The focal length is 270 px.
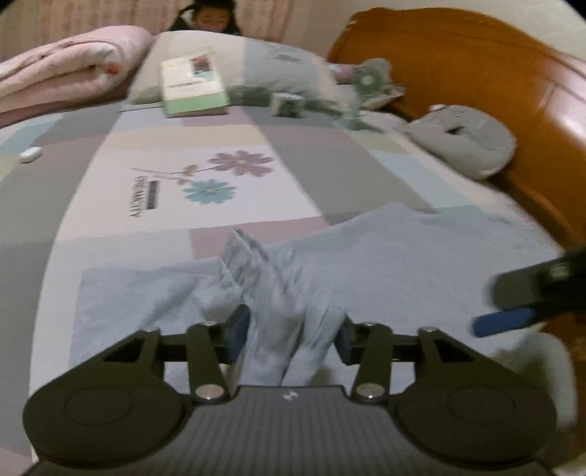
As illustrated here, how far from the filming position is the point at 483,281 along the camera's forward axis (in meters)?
0.315

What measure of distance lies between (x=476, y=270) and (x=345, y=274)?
0.720 feet

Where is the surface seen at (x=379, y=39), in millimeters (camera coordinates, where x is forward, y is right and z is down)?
(1108, 485, -1129)

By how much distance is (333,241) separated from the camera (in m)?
0.312

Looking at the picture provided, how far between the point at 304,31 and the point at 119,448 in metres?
2.850

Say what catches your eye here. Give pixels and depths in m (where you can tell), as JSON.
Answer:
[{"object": "bed", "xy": [73, 190], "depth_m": 0.308}, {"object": "book", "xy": [192, 88], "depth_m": 0.609}, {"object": "folded quilt", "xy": [66, 84]}, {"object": "pillow", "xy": [278, 66], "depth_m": 0.707}, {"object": "garment", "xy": [421, 256], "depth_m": 0.330}]

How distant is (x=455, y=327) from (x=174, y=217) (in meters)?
0.351

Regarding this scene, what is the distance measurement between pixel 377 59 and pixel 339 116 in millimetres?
636

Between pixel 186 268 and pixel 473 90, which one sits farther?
pixel 473 90

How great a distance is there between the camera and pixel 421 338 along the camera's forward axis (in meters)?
0.084

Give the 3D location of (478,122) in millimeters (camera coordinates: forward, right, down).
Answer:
(655, 606, -400)

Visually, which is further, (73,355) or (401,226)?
(401,226)

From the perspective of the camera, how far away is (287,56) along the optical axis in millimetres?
729

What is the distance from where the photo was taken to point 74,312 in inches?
7.14

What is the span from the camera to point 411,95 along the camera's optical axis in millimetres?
986

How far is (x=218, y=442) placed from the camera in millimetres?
43

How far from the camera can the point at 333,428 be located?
0.155ft

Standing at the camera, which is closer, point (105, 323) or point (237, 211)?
point (105, 323)
